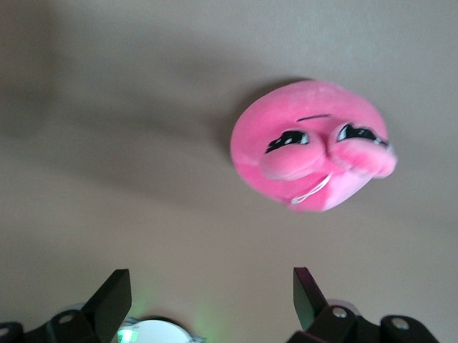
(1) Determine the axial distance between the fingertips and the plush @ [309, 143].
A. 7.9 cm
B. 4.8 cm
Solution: A.
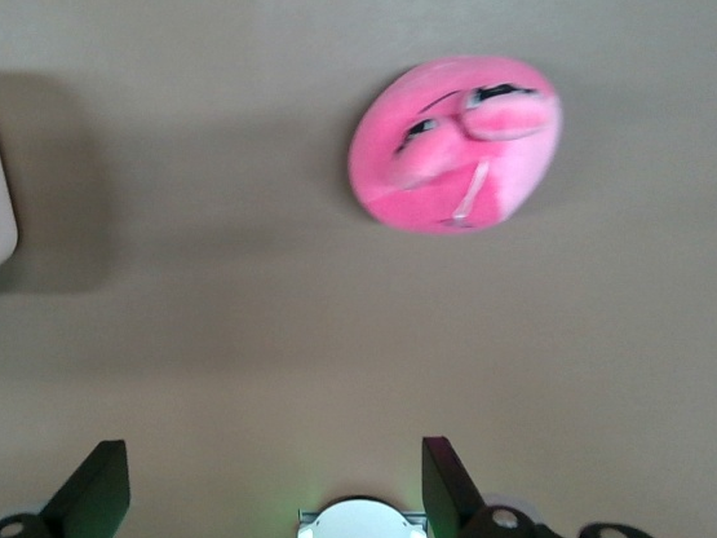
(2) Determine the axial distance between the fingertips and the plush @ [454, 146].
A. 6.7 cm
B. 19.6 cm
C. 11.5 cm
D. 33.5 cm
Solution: B.
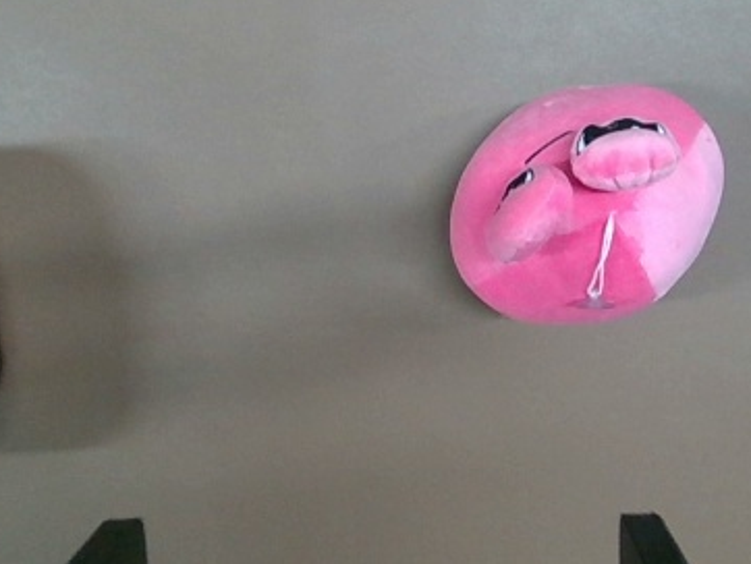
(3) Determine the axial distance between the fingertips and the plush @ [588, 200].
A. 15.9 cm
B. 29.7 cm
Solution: B.
